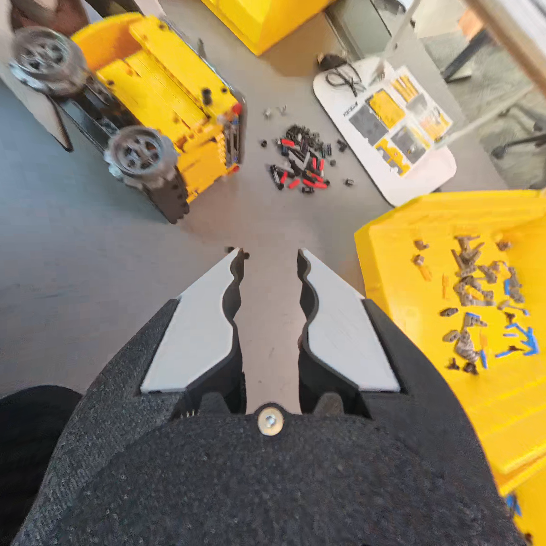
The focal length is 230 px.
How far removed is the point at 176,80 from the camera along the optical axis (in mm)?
165

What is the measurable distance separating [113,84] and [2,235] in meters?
0.158

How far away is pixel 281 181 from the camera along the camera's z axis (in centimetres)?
27.5

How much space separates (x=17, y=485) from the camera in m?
0.154

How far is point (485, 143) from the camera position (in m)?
1.564

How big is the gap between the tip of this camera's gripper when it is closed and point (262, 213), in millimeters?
123

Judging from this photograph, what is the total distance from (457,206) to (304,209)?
0.499ft

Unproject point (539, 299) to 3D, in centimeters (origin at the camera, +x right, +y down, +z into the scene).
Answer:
(37.7, 3.7, 32.4)

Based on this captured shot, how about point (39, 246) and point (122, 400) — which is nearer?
point (122, 400)

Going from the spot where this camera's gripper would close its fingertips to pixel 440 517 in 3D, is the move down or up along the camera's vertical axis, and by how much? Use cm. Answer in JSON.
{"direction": "down", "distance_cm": 5.6}

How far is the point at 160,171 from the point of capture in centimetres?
13.4

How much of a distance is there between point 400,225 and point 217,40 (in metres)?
0.325

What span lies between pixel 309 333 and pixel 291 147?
0.894ft

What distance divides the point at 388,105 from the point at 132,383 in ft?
1.426

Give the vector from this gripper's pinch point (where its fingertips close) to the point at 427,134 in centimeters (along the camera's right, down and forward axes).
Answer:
(23.7, -19.7, 19.8)

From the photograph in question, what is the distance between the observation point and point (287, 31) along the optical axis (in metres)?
0.317

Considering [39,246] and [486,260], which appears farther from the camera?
[486,260]

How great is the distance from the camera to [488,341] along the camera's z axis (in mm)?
307

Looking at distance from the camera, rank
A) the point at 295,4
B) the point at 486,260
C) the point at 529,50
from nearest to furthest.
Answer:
the point at 529,50, the point at 295,4, the point at 486,260

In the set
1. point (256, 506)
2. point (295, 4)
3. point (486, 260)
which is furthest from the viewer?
point (486, 260)

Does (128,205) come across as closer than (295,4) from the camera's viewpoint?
Yes

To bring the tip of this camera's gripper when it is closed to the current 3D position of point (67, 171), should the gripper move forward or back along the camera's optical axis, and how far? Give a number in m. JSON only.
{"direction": "forward", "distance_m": 0.065}

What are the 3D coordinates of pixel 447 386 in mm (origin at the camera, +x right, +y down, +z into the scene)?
(48, 31, 63)

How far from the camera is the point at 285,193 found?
0.908 ft

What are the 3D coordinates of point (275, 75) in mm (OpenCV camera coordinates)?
(4, -264, 307)

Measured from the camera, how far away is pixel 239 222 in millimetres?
254

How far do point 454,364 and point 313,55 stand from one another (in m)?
0.460
